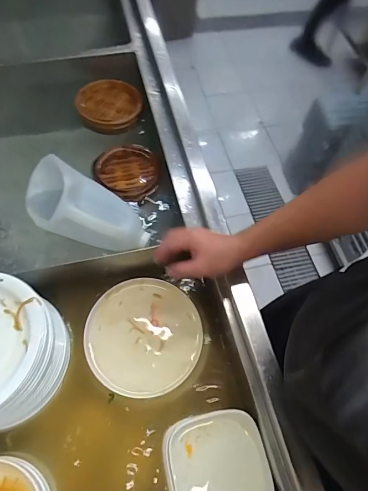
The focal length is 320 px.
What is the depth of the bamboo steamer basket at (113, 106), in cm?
88.1
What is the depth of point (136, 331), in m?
0.634
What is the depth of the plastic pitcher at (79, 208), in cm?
67.2
